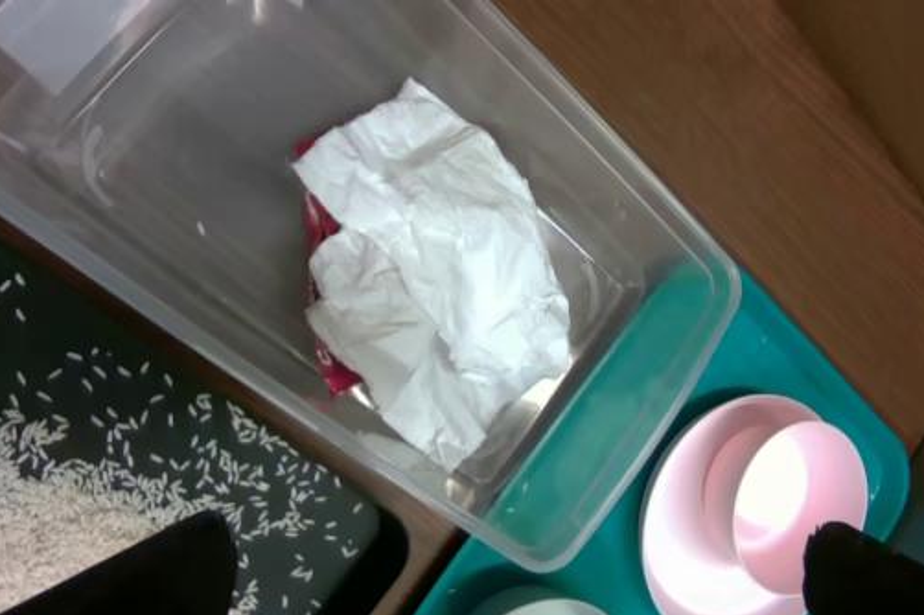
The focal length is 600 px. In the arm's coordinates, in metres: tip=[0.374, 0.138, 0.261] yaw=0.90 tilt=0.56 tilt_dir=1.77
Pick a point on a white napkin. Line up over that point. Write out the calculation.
White napkin: at (440, 312)
Spot straight below the gripper: (358, 383)
Offset right in the image: about 0.040 m
Offset up in the image: about 0.036 m
Image right, in the arm's axes = (cos(yaw), sin(yaw)) = (cos(0.90), sin(0.90)) = (0.622, 0.783)
Image up, in the arm's axes = (-sin(yaw), cos(yaw)) = (-0.783, 0.622)
Move = offset right * image right + offset up * image up = 0.040 * (0.622, 0.783) + 0.036 * (-0.783, 0.622) = (-0.003, 0.054) m
New position = tip + move = (0.374, 0.138) + (-0.003, 0.054) = (0.371, 0.192) m
Distance to move = sqrt((-0.003)^2 + 0.054^2) = 0.054 m
Already lined up (within 0.02 m)? 0.054 >= 0.02, so no
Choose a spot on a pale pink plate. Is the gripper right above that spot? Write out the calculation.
Pale pink plate: at (724, 614)
Spot straight below the gripper: (358, 383)
Offset right in the image: about 0.268 m
Offset up in the image: about -0.187 m
Image right, in the arm's axes = (cos(yaw), sin(yaw)) = (cos(0.90), sin(0.90)) = (0.622, 0.783)
Image up, in the arm's axes = (-sin(yaw), cos(yaw)) = (-0.783, 0.622)
Move = offset right * image right + offset up * image up = 0.268 * (0.622, 0.783) + (-0.187) * (-0.783, 0.622) = (0.313, 0.094) m
New position = tip + move = (0.374, 0.138) + (0.313, 0.094) = (0.687, 0.232) m
Distance to move = sqrt(0.313^2 + 0.094^2) = 0.327 m
Lined up (within 0.02 m)? 0.327 >= 0.02, so no
